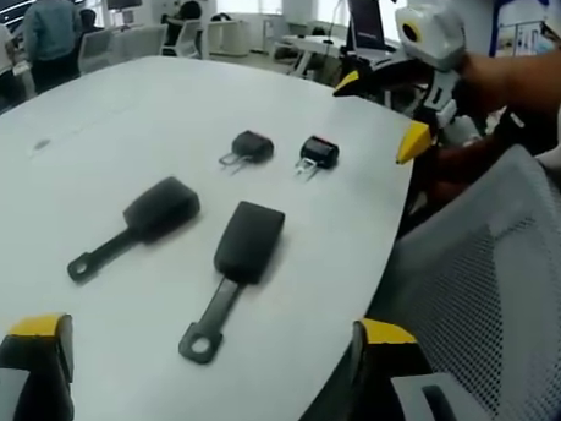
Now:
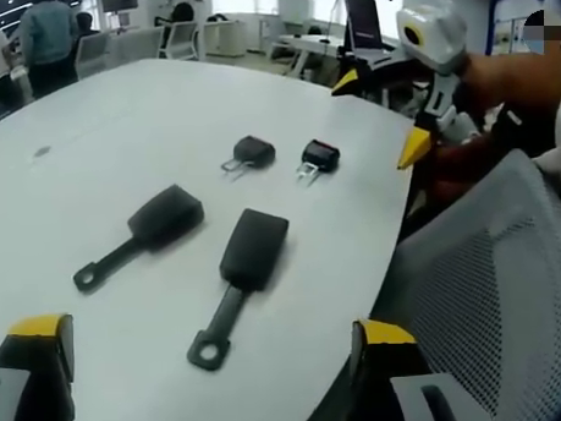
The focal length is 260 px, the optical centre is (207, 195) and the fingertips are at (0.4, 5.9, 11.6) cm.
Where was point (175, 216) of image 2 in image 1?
[171, 207]
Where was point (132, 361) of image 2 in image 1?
[124, 353]
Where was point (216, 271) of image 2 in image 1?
[211, 263]
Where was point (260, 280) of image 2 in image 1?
[255, 273]
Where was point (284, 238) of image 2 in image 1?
[280, 231]
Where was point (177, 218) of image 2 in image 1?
[173, 209]
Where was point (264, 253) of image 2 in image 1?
[260, 246]
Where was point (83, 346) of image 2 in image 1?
[80, 343]
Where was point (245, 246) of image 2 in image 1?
[240, 239]
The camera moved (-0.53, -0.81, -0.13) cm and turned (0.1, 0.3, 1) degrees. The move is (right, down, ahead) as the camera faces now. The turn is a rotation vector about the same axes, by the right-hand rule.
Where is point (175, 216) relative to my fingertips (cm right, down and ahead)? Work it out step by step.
Match in image 1: (171, 207)
Lens distortion: small
Without the rotation = (171, 207) rotated by (-0.1, -0.3, -1) degrees = (170, 208)
Parallax in y = 208 - 216 = -8 px, too small to triangulate
Depth by eye ~ 26.8 cm
Right of the camera = (x - centre x) * depth / focal length = (175 - 207) * 26.8 / 260 = -3.3 cm
Down from the camera = (y - centre y) * depth / focal length = (216 - 195) * 26.8 / 260 = 2.2 cm
From the fingertips = (right, down, depth) - fingertips = (-3.3, 2.2, 26.8) - (0.4, 5.9, 11.6) = (-3.7, -3.7, 15.2) cm
Between the fingers? no
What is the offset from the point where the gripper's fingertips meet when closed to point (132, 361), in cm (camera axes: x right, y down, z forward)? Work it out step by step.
Match in image 1: (124, 353)
Lens distortion: too large to triangulate
Depth by eye ~ 17.7 cm
Right of the camera ~ -6.2 cm
Down from the camera ~ 13.7 cm
From the fingertips = (right, down, depth) - fingertips = (-6.2, 13.7, 17.7) - (0.4, 5.9, 11.6) = (-6.6, 7.8, 6.1) cm
Between the fingers? no
